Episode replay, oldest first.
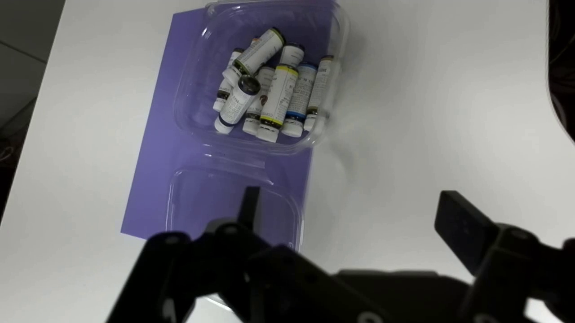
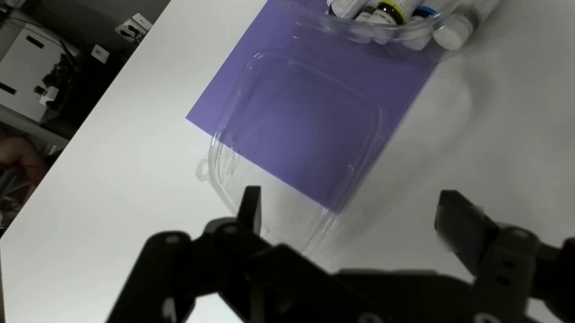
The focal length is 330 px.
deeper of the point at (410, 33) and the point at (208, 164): the point at (208, 164)
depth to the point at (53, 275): 0.445 metres
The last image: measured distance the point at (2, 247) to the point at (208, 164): 0.517 metres
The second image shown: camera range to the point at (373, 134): 0.250 metres
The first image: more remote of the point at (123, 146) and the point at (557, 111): the point at (123, 146)
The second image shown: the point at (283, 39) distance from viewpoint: 0.371 metres
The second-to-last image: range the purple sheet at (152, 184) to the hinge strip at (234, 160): 0.133 metres
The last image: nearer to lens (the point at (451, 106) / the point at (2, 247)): the point at (451, 106)
